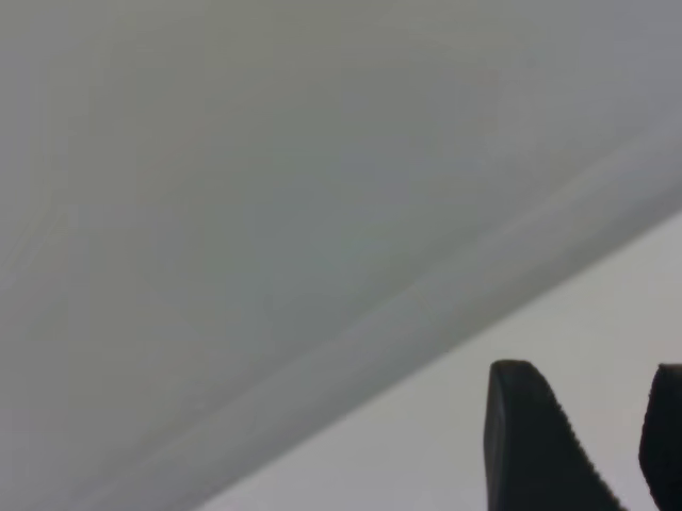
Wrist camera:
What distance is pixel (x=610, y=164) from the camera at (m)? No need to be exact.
0.62
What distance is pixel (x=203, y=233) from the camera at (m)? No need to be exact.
0.52
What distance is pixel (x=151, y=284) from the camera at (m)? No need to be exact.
0.53
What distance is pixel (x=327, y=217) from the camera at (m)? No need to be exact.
0.55
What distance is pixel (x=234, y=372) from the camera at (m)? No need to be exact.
0.60
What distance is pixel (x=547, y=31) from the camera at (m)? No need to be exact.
0.53
